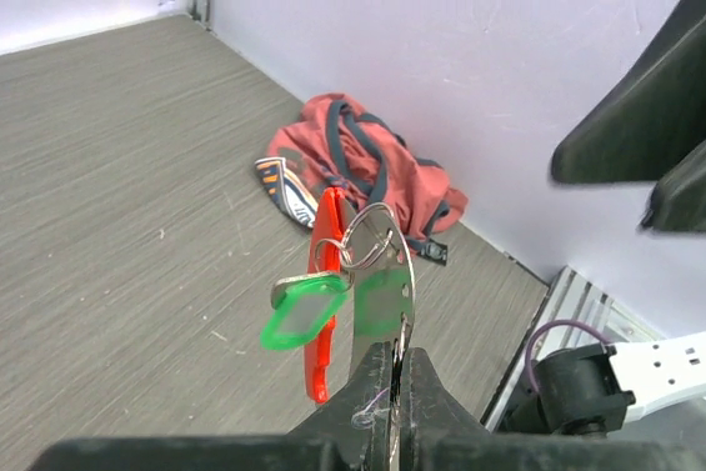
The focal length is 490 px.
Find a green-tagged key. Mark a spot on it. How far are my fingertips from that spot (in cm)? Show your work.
Where the fingertips would meet: at (392, 357), depth ≈ 14.9 cm
Green-tagged key: at (306, 300), depth ≈ 16.6 cm
Forward = object depth - fingertip depth = 16.6 - 14.9 = 1.7 cm
Right of the fingertips ≈ -2.9 cm
Down from the fingertips ≈ -1.7 cm
Straight-line distance = sqrt(forward^2 + right^2 + down^2) = sqrt(1.7^2 + (-2.9)^2 + (-1.7)^2) = 3.8 cm
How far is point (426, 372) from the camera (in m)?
0.119
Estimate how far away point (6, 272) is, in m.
0.435
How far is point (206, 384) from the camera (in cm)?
44.7
